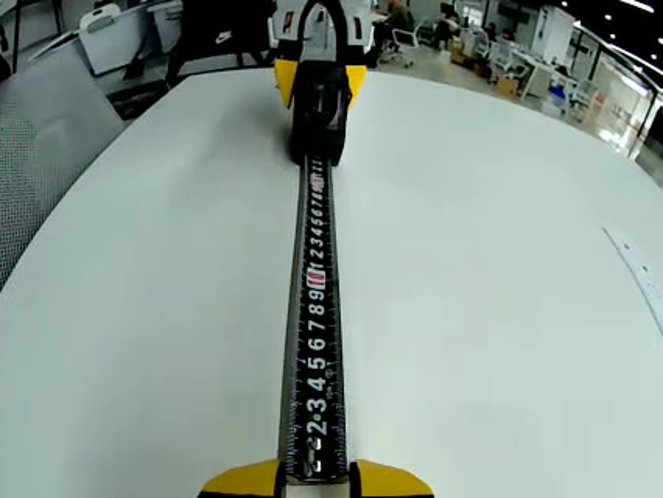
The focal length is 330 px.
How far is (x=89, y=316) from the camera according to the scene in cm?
15.3

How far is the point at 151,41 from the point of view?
1.044 metres

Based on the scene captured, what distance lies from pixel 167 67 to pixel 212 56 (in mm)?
172

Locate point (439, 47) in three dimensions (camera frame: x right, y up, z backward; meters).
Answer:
(1.794, 3.435, -4.563)

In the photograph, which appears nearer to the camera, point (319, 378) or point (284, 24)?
point (319, 378)

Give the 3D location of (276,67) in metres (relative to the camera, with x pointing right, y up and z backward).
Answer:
(-0.050, 0.176, -0.278)

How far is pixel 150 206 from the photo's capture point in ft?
0.749

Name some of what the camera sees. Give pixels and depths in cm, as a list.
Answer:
- case (315, 112): 25.6 cm
- blade (315, 324): 15.3 cm

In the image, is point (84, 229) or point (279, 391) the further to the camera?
point (84, 229)

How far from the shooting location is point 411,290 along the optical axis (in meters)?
0.183

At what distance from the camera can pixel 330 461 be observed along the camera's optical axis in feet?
0.341

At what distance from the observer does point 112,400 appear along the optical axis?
0.121m

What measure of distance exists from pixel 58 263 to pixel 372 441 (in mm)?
238

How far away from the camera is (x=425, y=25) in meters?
4.395

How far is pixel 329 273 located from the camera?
0.178 metres

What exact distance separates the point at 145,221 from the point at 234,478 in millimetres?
197

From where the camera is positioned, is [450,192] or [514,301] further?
[450,192]

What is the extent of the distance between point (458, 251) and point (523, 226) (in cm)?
8.3
